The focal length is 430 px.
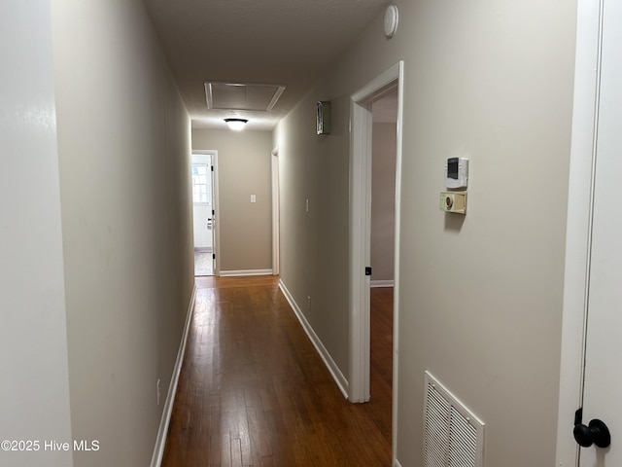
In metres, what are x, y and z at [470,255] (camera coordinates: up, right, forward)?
(-0.08, 0.58, 1.55)

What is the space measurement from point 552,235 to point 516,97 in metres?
0.43

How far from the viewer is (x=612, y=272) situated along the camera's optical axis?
985mm

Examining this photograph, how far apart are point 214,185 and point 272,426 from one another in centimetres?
497

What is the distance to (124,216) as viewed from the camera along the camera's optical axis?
167 cm

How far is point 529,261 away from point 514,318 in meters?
0.20

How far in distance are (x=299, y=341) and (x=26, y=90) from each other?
12.0 feet

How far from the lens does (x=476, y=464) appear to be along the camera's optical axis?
1541mm

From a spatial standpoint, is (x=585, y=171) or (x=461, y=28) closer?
(x=585, y=171)

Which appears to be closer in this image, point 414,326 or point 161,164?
point 414,326

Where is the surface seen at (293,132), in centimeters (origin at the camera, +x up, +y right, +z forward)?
(117, -20, 497)

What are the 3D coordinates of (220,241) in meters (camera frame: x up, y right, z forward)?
(-0.14, -1.52, 7.15)

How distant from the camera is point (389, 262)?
655 centimetres

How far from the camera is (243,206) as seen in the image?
7.18 metres

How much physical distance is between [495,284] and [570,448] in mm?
498

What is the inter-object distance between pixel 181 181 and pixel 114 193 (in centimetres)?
277

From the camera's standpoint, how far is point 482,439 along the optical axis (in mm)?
1508

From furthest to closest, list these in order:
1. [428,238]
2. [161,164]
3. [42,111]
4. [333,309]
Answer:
1. [333,309]
2. [161,164]
3. [428,238]
4. [42,111]

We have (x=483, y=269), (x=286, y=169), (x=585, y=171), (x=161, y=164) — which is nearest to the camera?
(x=585, y=171)

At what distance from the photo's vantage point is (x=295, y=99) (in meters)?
4.52

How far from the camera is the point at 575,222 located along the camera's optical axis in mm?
1083

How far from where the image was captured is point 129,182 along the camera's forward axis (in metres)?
1.78

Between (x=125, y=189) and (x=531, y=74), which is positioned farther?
(x=125, y=189)
